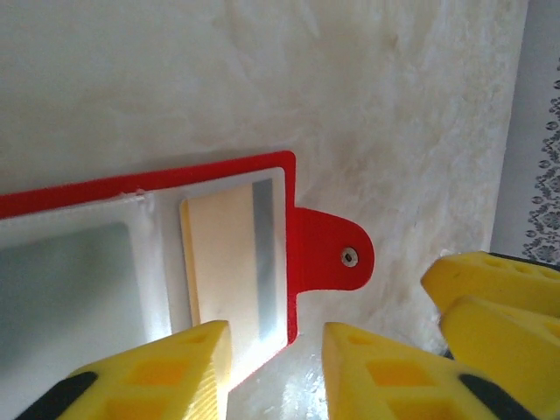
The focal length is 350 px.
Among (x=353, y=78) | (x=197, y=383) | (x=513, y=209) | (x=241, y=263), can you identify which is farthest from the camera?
(x=513, y=209)

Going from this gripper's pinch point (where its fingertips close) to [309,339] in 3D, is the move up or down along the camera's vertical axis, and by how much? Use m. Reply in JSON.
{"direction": "down", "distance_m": 0.043}

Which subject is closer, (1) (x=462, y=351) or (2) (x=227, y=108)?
(1) (x=462, y=351)

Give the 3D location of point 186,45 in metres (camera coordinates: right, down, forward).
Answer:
(-0.030, -0.058, 0.119)

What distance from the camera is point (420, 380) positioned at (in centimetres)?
6.6

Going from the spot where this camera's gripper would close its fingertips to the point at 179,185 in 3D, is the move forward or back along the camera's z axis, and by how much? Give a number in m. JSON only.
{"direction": "forward", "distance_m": 0.026}

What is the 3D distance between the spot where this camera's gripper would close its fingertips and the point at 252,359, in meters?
0.077

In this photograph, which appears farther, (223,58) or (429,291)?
(429,291)

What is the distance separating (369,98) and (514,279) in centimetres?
12.7

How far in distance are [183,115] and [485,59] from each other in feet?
1.241

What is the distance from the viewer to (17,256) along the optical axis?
0.085 m

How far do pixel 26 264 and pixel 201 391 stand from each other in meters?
0.059

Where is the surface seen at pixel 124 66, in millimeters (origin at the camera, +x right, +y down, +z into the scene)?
(-46, -45, 106)

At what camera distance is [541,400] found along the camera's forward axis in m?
0.091

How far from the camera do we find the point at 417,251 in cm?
31.9

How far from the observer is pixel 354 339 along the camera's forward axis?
80mm

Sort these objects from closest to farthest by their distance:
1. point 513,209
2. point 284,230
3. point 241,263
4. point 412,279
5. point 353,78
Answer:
point 241,263 < point 284,230 < point 353,78 < point 412,279 < point 513,209

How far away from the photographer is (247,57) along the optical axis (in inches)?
5.46

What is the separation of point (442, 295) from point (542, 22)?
0.568m

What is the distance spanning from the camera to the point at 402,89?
0.239 metres

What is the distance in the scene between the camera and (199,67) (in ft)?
0.408

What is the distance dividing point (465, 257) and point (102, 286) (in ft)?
0.477

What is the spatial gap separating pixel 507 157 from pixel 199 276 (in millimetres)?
610

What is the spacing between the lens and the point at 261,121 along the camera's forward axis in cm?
15.1

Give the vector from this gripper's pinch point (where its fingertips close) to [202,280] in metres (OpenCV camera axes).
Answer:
(-0.028, -0.009, 0.036)

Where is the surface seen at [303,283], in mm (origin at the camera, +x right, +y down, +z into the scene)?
(15, 36, 179)

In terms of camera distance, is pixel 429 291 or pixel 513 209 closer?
pixel 429 291
